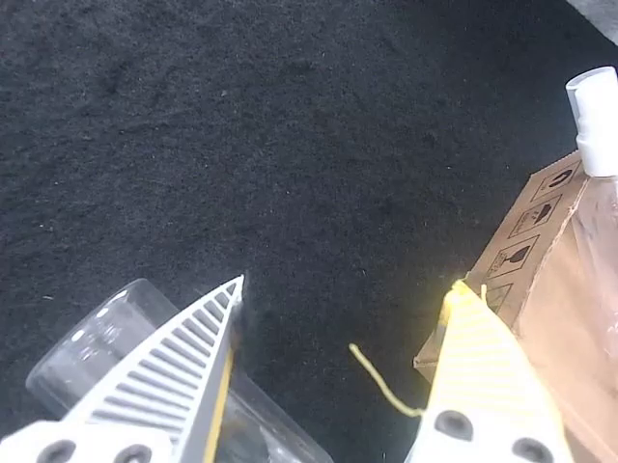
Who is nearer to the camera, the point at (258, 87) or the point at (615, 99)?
point at (615, 99)
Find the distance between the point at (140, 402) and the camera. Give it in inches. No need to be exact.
3
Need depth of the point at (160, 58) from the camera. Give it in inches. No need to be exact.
8
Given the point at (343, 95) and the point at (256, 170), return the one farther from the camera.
point at (343, 95)
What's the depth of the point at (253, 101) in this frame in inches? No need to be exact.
8
